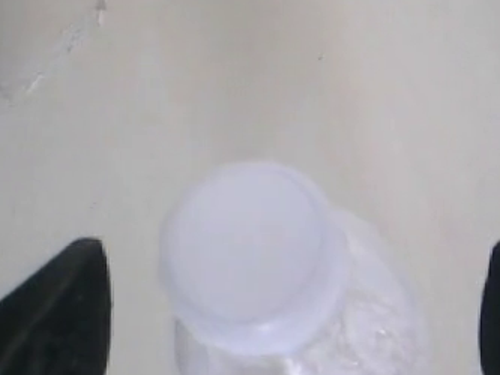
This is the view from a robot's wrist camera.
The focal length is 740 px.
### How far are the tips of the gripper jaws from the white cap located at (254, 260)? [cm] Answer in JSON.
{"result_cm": 1}

